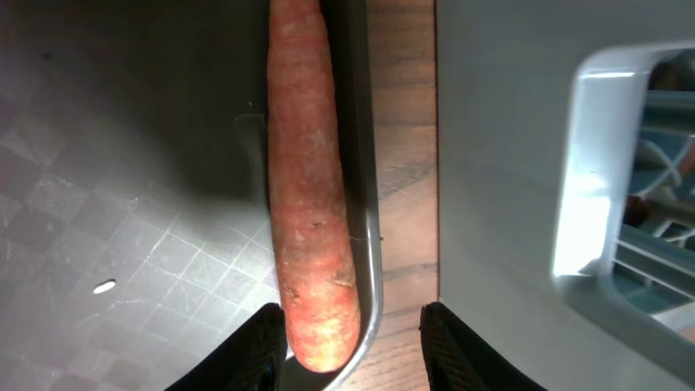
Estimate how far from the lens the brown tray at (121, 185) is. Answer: Measured from the camera, the brown tray at (121, 185) is 0.109 meters away.
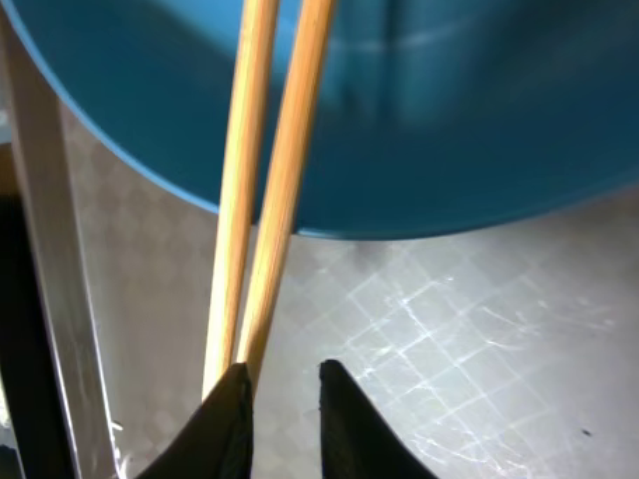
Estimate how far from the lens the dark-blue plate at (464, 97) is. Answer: Measured from the camera, the dark-blue plate at (464, 97) is 0.120 meters away.
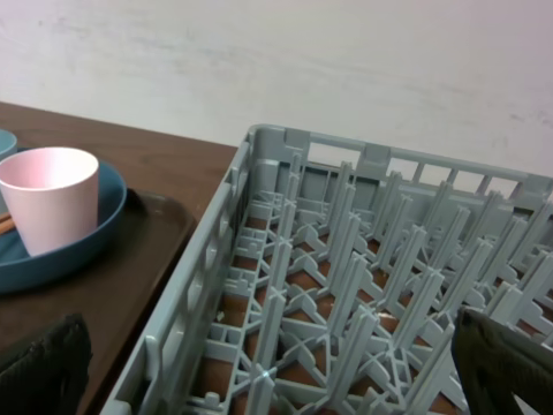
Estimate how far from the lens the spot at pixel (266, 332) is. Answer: Measured from the camera, the spot at pixel (266, 332) is 0.246 meters away.
